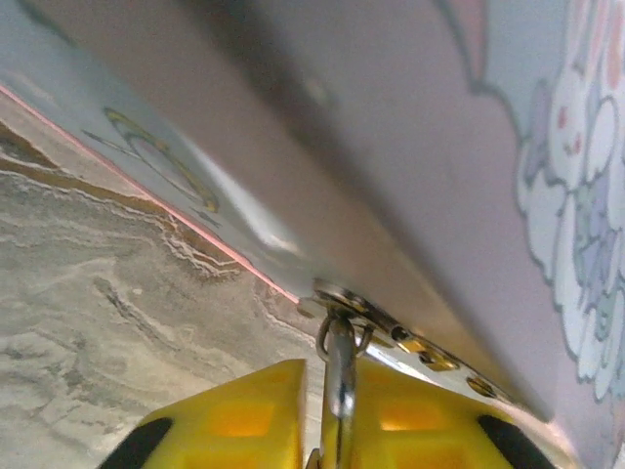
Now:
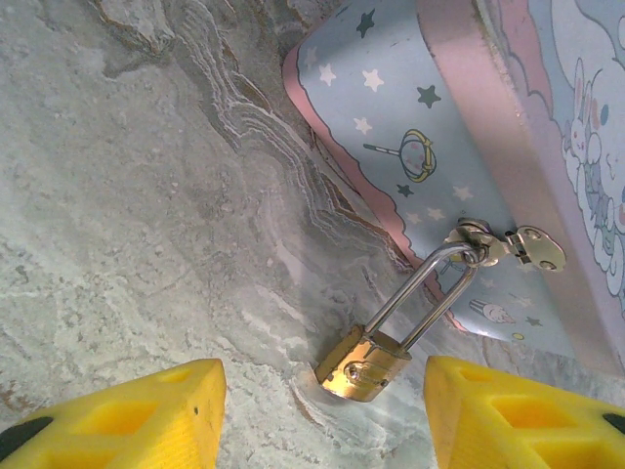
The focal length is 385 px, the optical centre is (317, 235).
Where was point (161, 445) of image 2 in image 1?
on the gripper
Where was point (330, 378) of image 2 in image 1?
out of view
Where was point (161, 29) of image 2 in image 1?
out of view
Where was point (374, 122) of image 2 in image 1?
out of view
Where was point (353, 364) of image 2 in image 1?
out of view
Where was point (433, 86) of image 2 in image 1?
out of view
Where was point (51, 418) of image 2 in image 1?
on the gripper
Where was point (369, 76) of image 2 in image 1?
out of view
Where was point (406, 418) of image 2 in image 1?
out of view
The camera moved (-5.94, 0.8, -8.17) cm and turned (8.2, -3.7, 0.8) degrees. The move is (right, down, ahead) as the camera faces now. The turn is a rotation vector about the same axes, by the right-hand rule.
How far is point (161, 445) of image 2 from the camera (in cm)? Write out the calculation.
Match in image 1: it moves with the camera, so can't triangulate
Estimated depth ≈ 6.0 cm
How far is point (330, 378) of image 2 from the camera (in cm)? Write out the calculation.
Match in image 1: out of view, so can't triangulate
Estimated depth ≈ 13.9 cm
